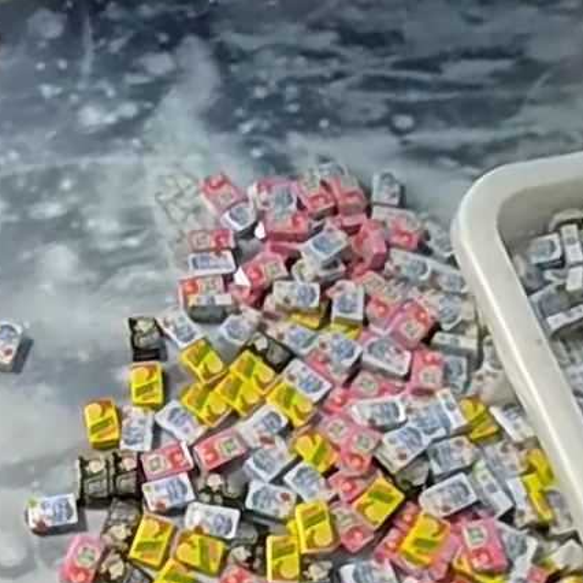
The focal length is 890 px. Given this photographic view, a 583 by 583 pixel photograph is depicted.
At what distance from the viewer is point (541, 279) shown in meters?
0.544

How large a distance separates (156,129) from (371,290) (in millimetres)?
185

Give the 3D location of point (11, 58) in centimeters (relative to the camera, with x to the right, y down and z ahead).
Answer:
(-19.7, -16.2, 63.6)

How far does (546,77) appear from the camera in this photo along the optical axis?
2.271ft

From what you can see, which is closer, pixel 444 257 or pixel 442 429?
pixel 442 429

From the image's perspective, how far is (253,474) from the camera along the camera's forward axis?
1.554 feet

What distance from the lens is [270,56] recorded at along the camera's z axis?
671 mm

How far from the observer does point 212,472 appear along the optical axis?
47.1 cm

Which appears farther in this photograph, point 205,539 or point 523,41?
point 523,41

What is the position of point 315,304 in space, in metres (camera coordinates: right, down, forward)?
(0.013, 0.009, 0.540)

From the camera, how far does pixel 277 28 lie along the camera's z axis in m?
0.686

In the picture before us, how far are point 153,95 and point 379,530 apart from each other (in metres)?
0.337

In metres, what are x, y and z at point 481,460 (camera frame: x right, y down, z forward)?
(0.101, 0.092, 0.490)

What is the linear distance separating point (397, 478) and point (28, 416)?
0.678ft

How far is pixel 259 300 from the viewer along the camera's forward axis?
0.539 metres

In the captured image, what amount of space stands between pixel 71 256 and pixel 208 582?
0.730 ft

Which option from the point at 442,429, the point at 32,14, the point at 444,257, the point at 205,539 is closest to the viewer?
the point at 205,539

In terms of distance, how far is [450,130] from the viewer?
0.655 metres

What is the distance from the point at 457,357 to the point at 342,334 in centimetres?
6.7

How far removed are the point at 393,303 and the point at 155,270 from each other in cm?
14.5

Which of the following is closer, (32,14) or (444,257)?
(444,257)

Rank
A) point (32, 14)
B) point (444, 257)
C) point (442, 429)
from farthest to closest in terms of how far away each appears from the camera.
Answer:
point (32, 14) → point (444, 257) → point (442, 429)

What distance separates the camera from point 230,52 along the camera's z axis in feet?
2.193
